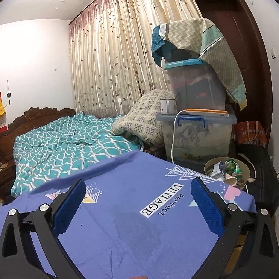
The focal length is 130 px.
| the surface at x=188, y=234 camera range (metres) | 0.23 |
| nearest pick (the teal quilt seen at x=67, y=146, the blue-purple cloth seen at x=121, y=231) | blue-purple cloth |
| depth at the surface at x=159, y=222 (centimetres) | 28 |
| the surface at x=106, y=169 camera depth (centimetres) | 61 |
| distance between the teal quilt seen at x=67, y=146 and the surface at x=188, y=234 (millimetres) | 1220 |
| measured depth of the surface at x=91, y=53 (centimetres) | 172 |
